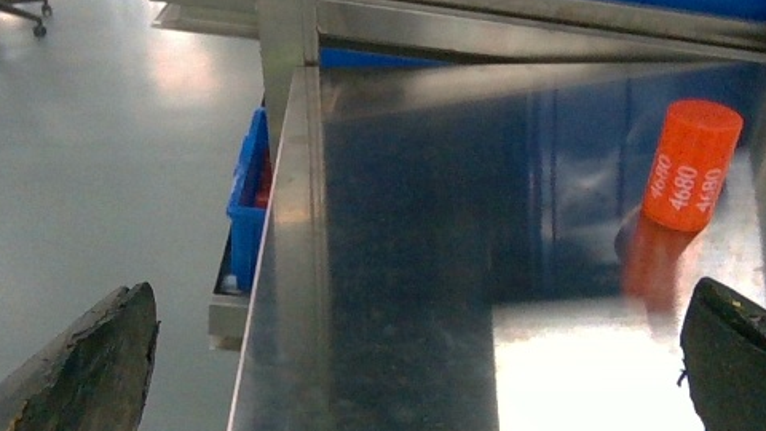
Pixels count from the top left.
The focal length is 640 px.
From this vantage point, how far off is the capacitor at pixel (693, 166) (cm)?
about 42.9 cm
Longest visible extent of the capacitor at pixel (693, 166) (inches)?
about 3.6 in
